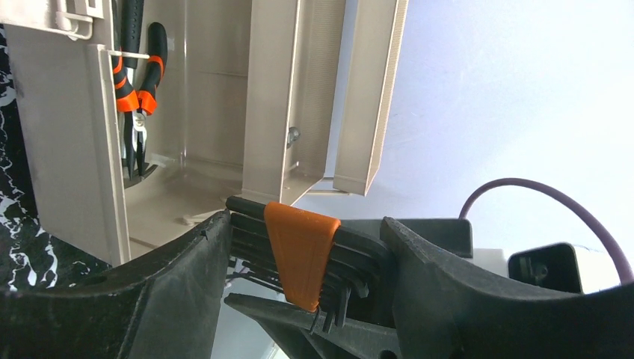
Taking depth into account, the spot at column 319, row 224 and the spot at column 167, row 43 are 0.309 m apart.
The distance between the lens and the spot at column 548, row 271 is 0.166 m.
Along the camera's viewing axis, the spot at column 137, row 231 is 0.291 m out.
The spot at column 366, row 60 and the spot at column 436, row 126 sit about 0.358 m from each other.
The Euclidean distance from the spot at column 137, row 231 to the spot at column 179, row 130 measures 0.159 m.
